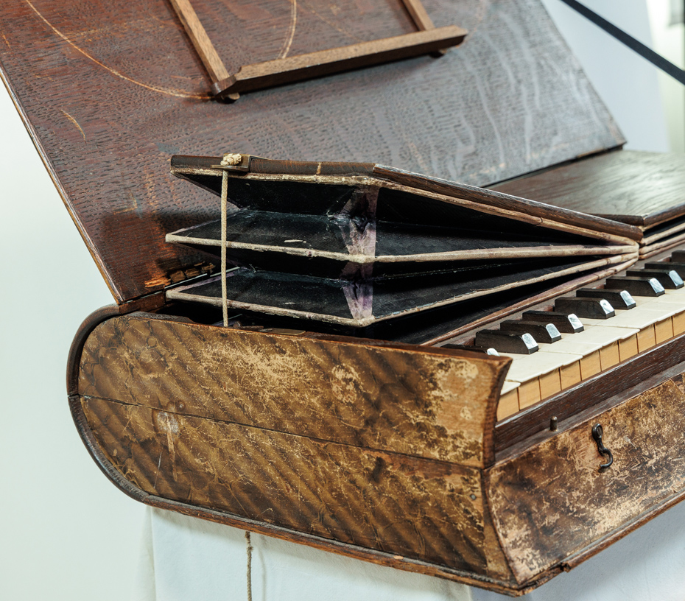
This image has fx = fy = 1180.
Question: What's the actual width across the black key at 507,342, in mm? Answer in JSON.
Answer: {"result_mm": 14}

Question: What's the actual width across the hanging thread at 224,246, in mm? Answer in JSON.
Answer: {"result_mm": 3}

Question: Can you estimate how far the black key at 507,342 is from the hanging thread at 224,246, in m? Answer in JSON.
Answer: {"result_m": 0.222}

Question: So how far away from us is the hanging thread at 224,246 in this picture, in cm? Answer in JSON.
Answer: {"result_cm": 88.1}

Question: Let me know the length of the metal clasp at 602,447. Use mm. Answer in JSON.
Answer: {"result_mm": 32}

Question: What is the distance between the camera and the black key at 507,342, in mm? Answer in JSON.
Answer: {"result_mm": 859}

